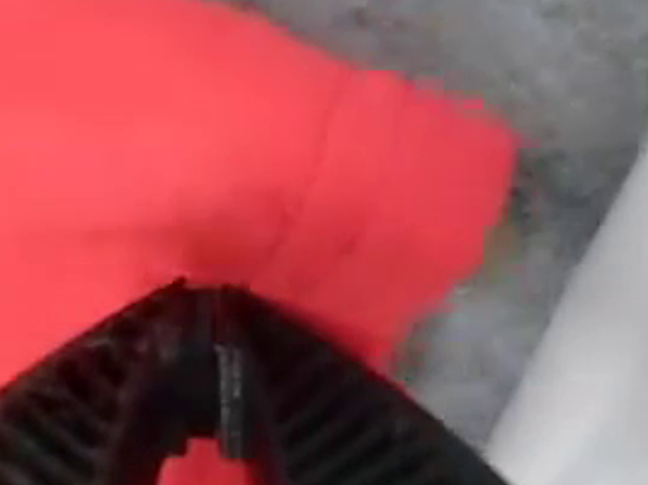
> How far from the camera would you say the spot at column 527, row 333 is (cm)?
14.0 cm
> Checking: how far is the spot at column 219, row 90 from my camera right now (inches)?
4.7 in
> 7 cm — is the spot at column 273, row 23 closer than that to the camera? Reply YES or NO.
NO
